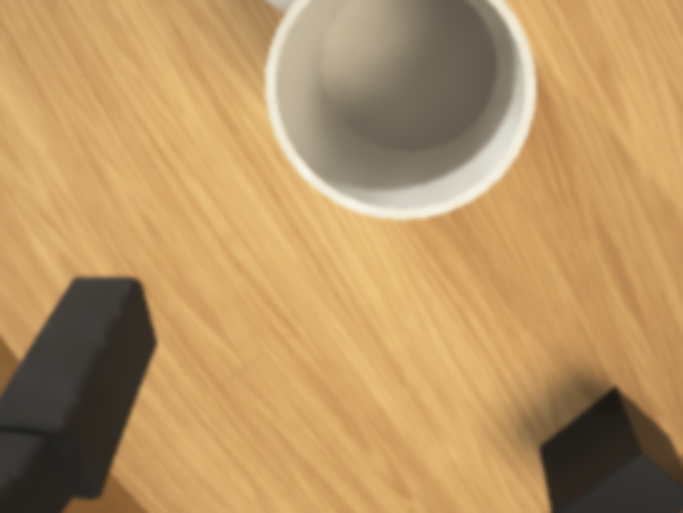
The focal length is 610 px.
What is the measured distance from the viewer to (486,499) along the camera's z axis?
1.131 feet

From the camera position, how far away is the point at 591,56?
24.1 centimetres

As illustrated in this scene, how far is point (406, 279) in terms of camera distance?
0.295 meters

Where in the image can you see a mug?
(394, 81)

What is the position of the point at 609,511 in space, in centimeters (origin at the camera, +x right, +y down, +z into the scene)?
(13.3, 12.9, 26.7)

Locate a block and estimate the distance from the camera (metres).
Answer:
[614, 474], 0.257 metres

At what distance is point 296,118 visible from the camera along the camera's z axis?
0.666ft

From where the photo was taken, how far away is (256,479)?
363 mm

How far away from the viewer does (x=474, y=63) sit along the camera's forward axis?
0.810 feet

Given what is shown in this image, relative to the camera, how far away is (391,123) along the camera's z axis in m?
0.263

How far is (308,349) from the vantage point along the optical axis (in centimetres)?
31.9
